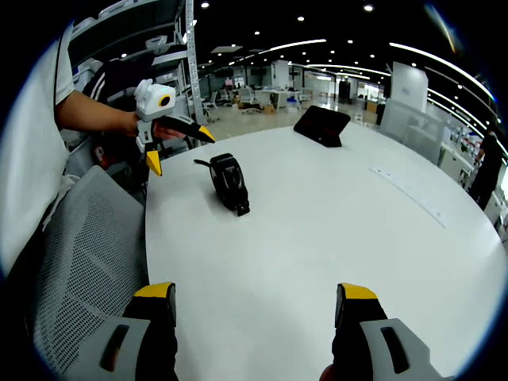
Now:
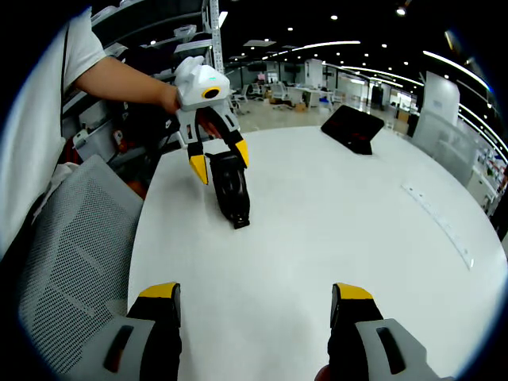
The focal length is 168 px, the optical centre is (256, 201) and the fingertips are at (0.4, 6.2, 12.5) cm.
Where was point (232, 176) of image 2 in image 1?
[234, 172]
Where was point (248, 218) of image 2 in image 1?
[248, 206]
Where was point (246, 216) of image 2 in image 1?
[247, 204]
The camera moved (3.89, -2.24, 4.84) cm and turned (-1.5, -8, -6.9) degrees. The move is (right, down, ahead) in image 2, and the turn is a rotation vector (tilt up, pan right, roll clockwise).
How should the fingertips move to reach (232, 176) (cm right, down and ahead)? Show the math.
Same point in image 1: (234, 172)
Lens distortion: small
Corrected for the turn = (234, 172) rotated by (1.5, 8, 6.9) degrees = (261, 167)
Disparity in x = 261 − 232 = 29 px
Pixels from centre = 261 − 256 = 5 px
Depth = (focal length × move right − pixels from centre × move ahead) / disparity = (168 × 3.89 − 5 × 4.84) / 29 = (653.52 − 24.2) / 29 = 629.32 / 29 = 21.7 cm
Right of the camera = (x − centre x) × depth / focal length = (232 − 256) × 21.7 / 168 = -3.1 cm
Down from the camera = (y − centre y) × depth / focal length = (176 − 201) × 21.7 / 168 = -3.2 cm
From the fingertips = (right, down, depth) − fingertips = (-3.1, -3.2, 21.7) − (0.4, 6.2, 12.5) = (-3.5, -9.4, 9.2) cm
Between the fingers? no
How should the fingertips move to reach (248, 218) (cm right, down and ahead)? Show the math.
Same point in image 1: (248, 206)
Lens distortion: small
Corrected for the turn = (248, 206) rotated by (1.5, 8, 6.9) degrees = (271, 202)
Disparity in x = 271 − 248 = 23 px
Pixels from centre = 271 − 256 = 15 px
Depth = (focal length × move right − pixels from centre × move ahead) / disparity = (168 × 3.89 − 15 × 4.84) / 23 = (653.52 − 72.6) / 23 = 580.92 / 23 = 25.3 cm
Right of the camera = (x − centre x) × depth / focal length = (248 − 256) × 25.3 / 168 = -1.2 cm
Down from the camera = (y − centre y) × depth / focal length = (218 − 201) × 25.3 / 168 = 2.6 cm
From the fingertips = (right, down, depth) − fingertips = (-1.2, 2.6, 25.3) − (0.4, 6.2, 12.5) = (-1.6, -3.6, 12.8) cm
Between the fingers? no
